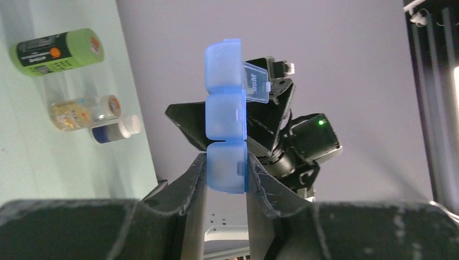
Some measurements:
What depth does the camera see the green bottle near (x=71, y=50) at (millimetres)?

319 millimetres

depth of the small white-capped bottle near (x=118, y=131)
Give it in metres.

0.456 metres

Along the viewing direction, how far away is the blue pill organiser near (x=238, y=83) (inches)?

4.8 inches

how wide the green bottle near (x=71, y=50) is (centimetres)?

4.8 centimetres

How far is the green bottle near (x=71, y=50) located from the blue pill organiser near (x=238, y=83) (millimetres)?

312 millimetres

